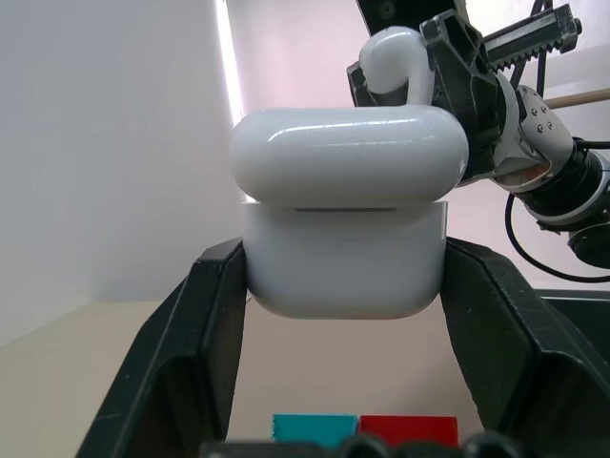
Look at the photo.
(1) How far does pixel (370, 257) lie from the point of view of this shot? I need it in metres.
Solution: 0.087
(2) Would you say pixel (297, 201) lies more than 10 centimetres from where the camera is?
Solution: No
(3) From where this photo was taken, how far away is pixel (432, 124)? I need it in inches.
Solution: 2.8
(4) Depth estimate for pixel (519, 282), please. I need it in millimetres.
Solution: 69
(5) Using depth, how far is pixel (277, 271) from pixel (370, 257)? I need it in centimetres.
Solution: 2.2
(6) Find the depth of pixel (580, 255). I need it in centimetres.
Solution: 30.7
